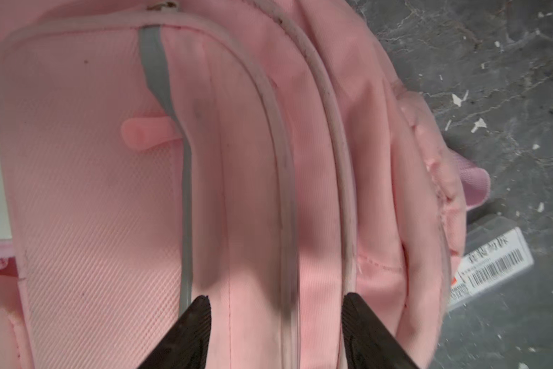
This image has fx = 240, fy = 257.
> Along the camera's axes (x right, y down, z forward), how many cm is the grey reflective strip from the gripper's fingertips in x, in y, and in z? Make each value positive if it lies on that axis's positive side of the fingertips.
(-4.9, -9.7, 0.2)
